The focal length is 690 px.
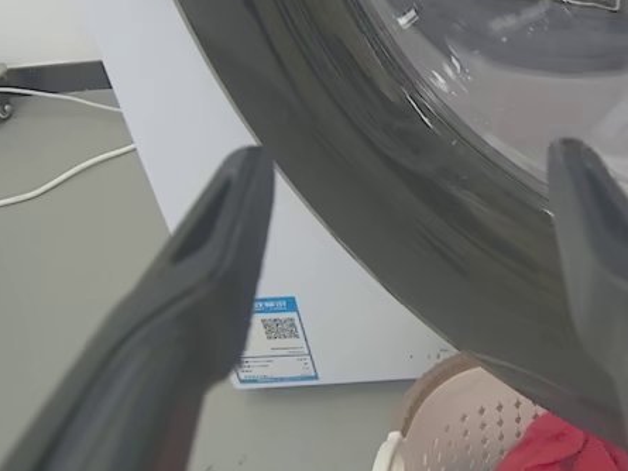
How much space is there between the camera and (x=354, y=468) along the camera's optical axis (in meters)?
0.602

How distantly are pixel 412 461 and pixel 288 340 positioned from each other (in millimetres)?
164

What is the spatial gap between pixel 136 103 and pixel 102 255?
1.505 ft

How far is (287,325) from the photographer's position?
1.888ft

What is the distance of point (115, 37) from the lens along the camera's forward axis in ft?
1.342

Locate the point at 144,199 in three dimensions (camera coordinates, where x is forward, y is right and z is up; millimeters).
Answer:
(929, -211, 49)

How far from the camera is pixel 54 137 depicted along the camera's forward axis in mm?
1076

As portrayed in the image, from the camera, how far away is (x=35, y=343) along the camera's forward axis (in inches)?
31.02

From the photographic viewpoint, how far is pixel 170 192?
49.2 cm

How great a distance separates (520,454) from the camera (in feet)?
1.637

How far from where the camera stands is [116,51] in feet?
1.362

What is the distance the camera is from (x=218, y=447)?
648 mm

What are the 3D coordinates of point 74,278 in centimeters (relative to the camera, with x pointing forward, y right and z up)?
(85.0, -26.4, -4.4)

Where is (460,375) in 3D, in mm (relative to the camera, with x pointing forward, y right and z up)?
(463, 95, -91)
